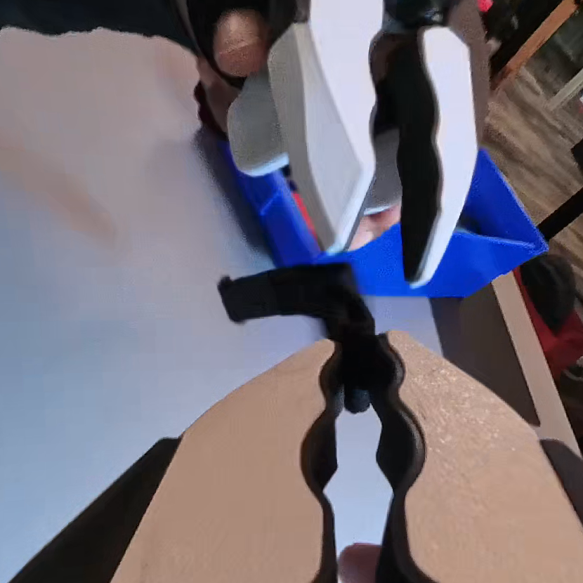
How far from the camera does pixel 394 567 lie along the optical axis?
0.068 metres

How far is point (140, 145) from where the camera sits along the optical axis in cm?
46.6

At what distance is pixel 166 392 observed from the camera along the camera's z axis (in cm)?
33.6

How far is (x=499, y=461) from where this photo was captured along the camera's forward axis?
83 millimetres

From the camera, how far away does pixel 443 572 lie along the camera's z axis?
0.213 feet

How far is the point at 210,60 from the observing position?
0.628 ft

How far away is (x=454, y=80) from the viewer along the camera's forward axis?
197 mm

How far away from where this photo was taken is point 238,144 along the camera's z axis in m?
0.196
